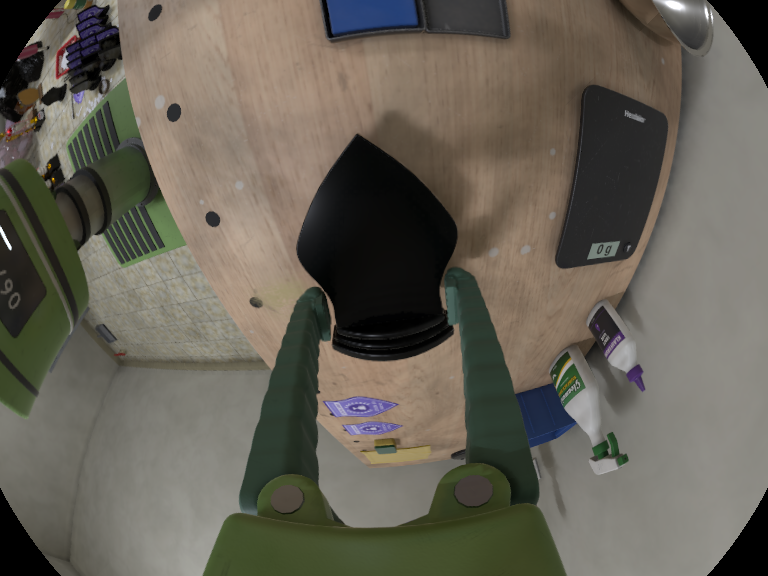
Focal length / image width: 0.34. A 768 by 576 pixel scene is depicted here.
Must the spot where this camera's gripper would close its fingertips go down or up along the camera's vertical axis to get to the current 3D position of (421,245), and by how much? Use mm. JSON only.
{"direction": "up", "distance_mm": 42}

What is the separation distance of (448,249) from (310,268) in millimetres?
109

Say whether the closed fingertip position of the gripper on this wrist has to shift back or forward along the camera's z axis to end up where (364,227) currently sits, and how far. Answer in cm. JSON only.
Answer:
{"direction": "back", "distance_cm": 5.1}

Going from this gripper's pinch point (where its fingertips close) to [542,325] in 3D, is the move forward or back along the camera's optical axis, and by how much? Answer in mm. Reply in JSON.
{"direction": "forward", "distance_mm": 138}

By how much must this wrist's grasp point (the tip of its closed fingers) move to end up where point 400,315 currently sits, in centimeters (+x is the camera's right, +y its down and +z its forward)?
(1.3, 1.5, 0.3)

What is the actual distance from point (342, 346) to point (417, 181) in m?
0.165

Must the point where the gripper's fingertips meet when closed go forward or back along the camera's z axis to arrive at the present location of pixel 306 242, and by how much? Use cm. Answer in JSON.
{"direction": "back", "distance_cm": 4.6}

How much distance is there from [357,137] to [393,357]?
18.3 centimetres

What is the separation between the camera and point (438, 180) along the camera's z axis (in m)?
0.218

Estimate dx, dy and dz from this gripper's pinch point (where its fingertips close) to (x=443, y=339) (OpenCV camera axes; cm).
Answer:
(5.5, 3.9, 0.9)

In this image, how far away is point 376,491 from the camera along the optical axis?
1.089 metres

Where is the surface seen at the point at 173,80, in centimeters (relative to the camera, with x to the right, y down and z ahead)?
(-18.7, -18.5, 12.3)

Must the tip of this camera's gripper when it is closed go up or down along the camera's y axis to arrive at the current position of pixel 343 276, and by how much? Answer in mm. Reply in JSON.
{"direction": "up", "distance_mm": 19}

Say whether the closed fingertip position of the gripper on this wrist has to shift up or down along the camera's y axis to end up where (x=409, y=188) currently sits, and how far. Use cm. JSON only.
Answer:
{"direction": "up", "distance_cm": 7.7}

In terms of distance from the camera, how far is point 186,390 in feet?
5.412

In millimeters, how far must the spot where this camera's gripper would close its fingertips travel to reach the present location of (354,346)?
55

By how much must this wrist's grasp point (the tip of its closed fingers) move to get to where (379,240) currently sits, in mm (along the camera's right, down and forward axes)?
(-5, -45, -44)

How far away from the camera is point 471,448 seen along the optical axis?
0.063 meters

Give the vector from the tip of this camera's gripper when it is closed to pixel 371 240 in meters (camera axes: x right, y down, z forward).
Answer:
(-0.011, -0.045, -0.044)

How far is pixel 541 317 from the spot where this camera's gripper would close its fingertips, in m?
0.277
